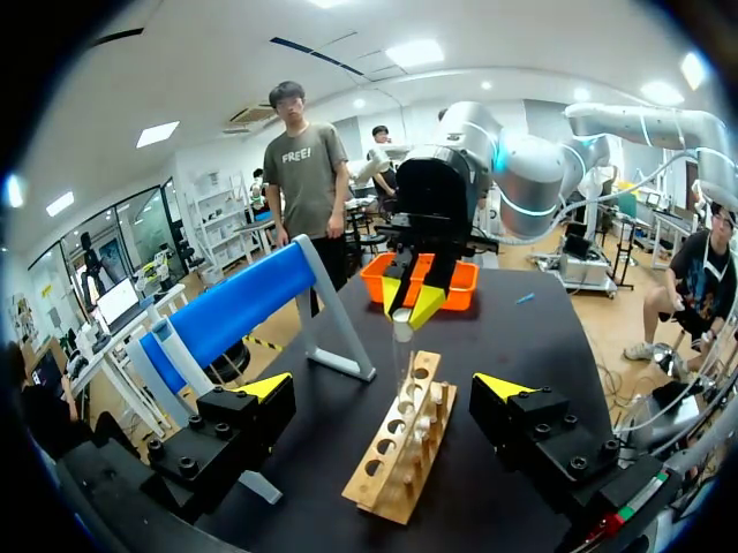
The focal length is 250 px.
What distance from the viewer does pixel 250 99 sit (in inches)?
90.02

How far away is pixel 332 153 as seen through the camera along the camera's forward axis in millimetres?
1044

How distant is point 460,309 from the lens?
22.84 inches

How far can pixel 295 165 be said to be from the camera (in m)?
1.018

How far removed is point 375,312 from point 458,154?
0.485 m

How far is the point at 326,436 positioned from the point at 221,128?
15.658 ft

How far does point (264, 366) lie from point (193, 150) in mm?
4319

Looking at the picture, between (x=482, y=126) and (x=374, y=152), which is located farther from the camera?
(x=374, y=152)

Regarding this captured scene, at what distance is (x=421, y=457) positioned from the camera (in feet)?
0.769

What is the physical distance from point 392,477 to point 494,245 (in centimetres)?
26.1

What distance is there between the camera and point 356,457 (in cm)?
29.6

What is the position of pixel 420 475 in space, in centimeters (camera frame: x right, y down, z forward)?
(5.2, 24.2, 24.5)

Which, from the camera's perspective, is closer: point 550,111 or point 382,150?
point 382,150

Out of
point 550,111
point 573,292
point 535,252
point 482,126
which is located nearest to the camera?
point 482,126

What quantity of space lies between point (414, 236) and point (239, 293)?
0.224 metres

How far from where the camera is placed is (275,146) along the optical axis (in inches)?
39.39

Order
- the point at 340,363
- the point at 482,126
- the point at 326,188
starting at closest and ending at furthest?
the point at 482,126, the point at 340,363, the point at 326,188

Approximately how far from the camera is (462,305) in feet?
1.876

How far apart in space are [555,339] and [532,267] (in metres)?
2.232

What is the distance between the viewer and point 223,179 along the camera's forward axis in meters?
3.752

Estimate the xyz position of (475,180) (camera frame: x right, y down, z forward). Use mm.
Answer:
(107, -120, 240)

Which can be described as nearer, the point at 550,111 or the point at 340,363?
the point at 340,363

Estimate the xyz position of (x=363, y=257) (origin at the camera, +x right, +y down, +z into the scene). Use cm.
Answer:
(-20.2, -38.5, 308.1)
